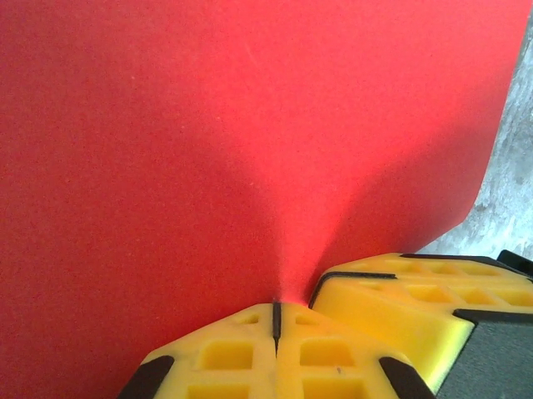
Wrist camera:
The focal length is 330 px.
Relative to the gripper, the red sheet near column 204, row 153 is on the left.
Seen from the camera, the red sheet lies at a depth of 6 centimeters.
